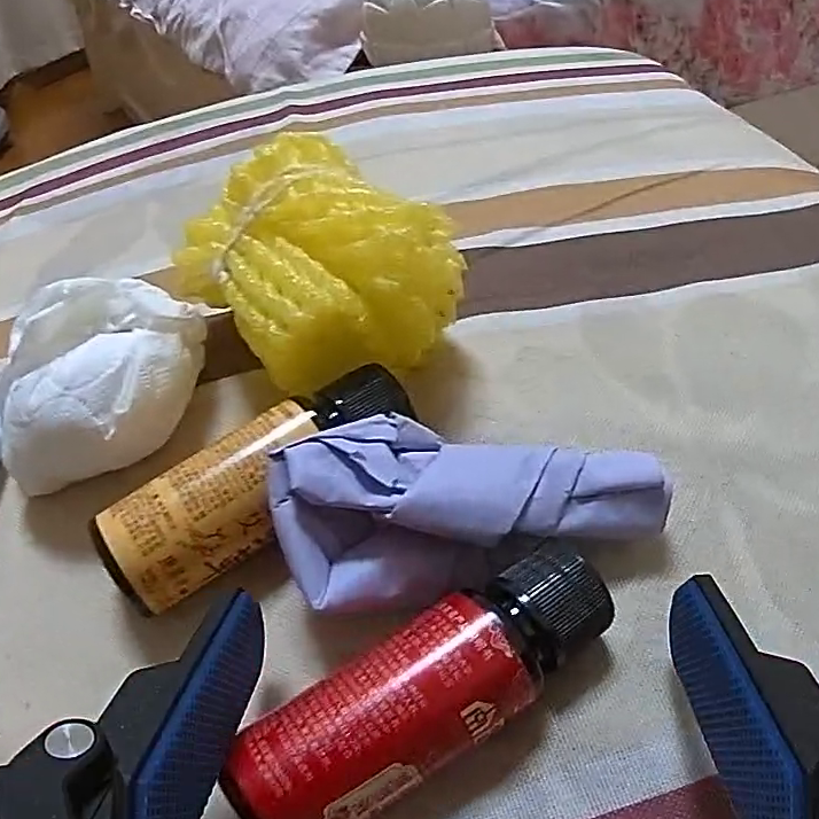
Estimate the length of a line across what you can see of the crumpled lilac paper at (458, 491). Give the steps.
Real span ≈ 5.9 cm
Opposite edges: (281, 546), (588, 452)
Span in the image = √((588 − 281)² + (546 − 452)²) = 321 px
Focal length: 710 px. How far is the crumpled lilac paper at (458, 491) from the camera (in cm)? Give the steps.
Distance = focal length × real span / span in the image = 710 × 5.9 / 321 = 13.0 cm
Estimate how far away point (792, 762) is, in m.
0.070
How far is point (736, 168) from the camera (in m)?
0.239
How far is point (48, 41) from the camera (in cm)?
201.1
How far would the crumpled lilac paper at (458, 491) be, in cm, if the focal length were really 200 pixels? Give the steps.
Distance = focal length × real span / span in the image = 200 × 5.9 / 321 = 3.7 cm
